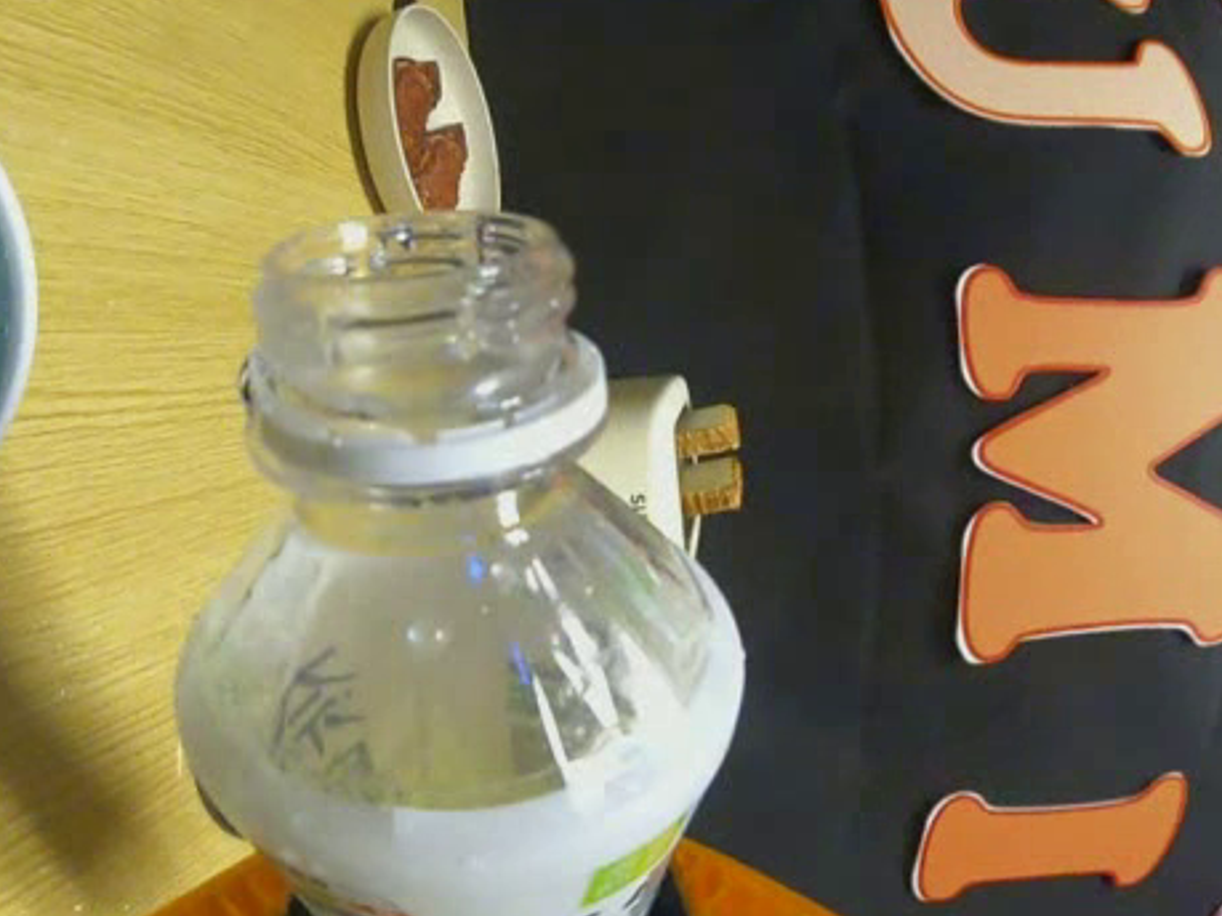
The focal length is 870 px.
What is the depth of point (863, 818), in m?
0.673
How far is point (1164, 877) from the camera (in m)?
0.595
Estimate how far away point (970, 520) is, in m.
0.627
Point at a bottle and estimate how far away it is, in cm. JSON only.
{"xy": [459, 659], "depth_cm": 8.2}
